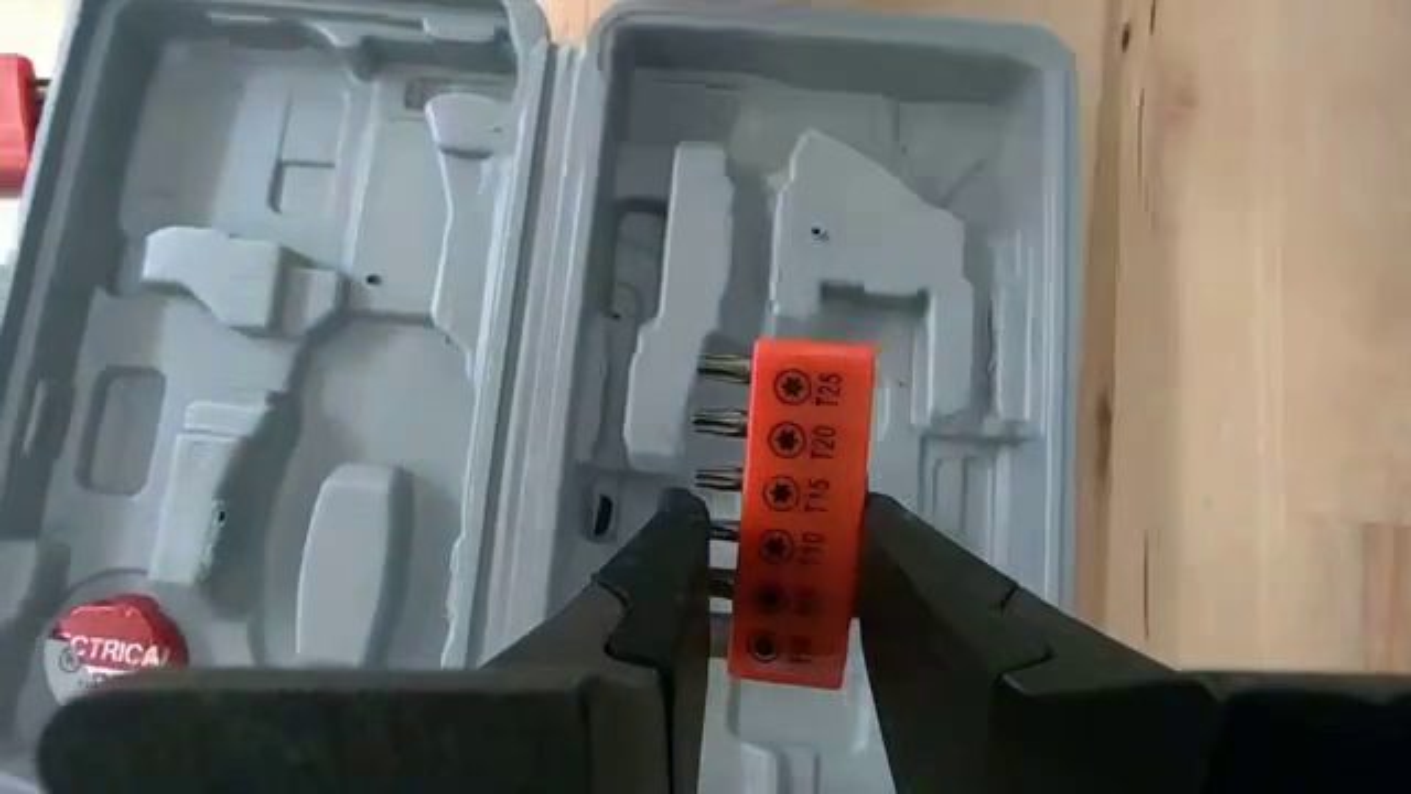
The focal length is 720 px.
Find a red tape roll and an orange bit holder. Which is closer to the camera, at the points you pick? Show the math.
Red tape roll: pixel (109, 649), depth: about 16.4 cm
Orange bit holder: pixel (799, 508), depth: about 9.4 cm
Compare the depths: 9.4 < 16.4
Closer: orange bit holder
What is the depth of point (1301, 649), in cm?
18.0
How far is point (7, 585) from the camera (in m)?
0.17
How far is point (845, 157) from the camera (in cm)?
17.5
